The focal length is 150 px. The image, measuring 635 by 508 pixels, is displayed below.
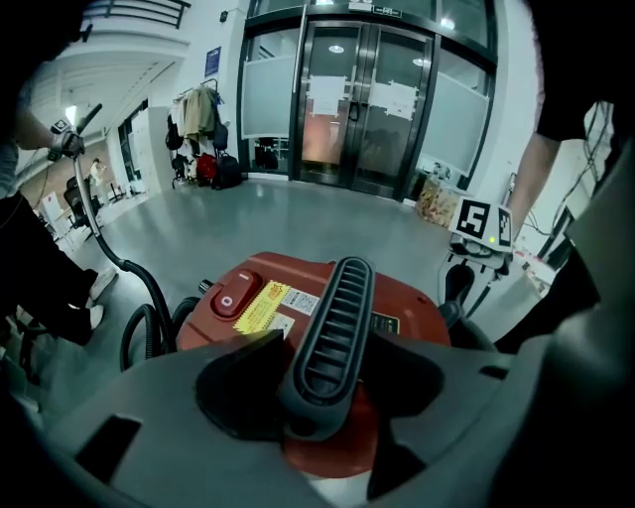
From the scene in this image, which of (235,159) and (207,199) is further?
(235,159)

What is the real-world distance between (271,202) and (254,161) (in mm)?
1386

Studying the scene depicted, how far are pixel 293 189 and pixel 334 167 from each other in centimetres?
69.8

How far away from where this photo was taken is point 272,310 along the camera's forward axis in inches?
4.42

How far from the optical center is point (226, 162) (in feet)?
5.363

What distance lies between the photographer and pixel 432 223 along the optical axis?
62.06 inches

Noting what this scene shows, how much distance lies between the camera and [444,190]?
1300mm

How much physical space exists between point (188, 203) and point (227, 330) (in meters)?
2.062

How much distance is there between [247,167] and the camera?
86.22 inches

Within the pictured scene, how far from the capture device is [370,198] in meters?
1.918

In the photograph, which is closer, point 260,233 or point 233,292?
point 233,292

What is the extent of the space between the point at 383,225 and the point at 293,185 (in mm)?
1432

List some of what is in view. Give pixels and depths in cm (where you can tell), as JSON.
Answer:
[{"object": "black ribbed bar", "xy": [342, 299]}, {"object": "red switch", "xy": [226, 301], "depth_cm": 11.3}]

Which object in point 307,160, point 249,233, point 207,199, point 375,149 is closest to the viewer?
point 249,233

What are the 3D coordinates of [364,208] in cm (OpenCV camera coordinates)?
(48.9, -51.5, 159.6)

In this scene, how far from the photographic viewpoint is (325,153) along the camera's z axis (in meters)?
1.881

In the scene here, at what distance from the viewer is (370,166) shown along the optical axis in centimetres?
185.7

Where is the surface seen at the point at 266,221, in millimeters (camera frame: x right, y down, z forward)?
(-438, -268, 1153)
